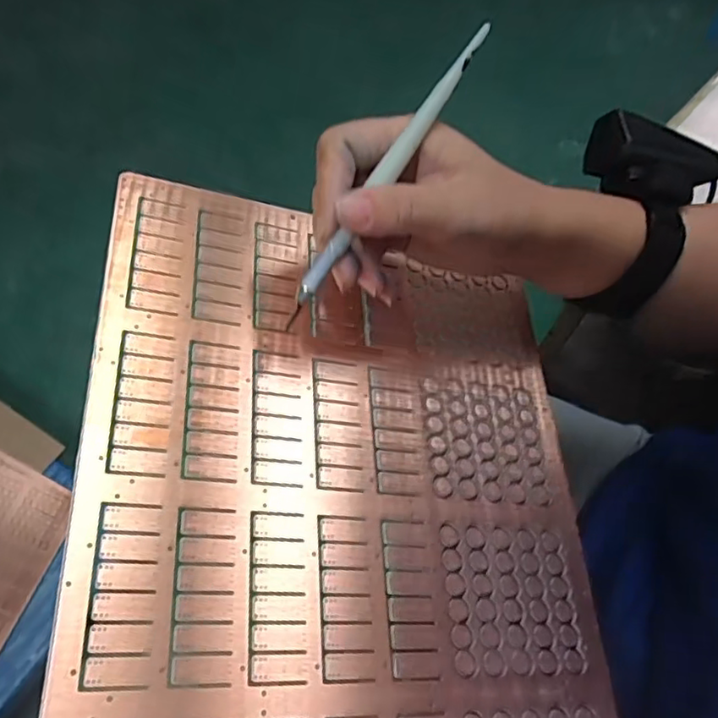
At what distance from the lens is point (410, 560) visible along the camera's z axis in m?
0.27

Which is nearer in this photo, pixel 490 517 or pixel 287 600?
pixel 287 600

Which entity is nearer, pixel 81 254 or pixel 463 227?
pixel 463 227

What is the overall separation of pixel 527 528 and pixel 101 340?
0.22 meters

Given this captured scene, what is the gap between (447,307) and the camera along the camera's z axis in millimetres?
362

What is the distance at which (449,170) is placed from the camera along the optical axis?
10.96 inches

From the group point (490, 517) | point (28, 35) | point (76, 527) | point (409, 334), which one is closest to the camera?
point (76, 527)

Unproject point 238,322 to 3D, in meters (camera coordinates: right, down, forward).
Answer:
(-0.060, -0.016, 0.297)

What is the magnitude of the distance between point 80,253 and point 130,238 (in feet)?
3.38

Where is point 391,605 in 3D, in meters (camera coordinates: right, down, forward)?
(0.013, 0.109, 0.259)

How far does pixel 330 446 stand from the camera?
0.28 meters

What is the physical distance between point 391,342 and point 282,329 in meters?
0.06

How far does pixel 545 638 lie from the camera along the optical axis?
280mm

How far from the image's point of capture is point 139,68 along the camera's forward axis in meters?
1.38

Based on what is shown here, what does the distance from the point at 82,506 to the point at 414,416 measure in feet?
0.53

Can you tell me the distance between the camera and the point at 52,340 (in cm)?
117.5

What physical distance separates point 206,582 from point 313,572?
4.5 cm

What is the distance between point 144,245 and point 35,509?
0.65 meters

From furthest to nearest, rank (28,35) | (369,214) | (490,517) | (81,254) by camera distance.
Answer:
(28,35) → (81,254) → (490,517) → (369,214)

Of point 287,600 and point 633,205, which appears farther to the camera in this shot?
point 633,205

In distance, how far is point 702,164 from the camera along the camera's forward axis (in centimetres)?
34.8

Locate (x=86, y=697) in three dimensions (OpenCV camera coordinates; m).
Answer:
(-0.096, 0.119, 0.198)

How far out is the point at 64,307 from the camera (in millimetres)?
1181
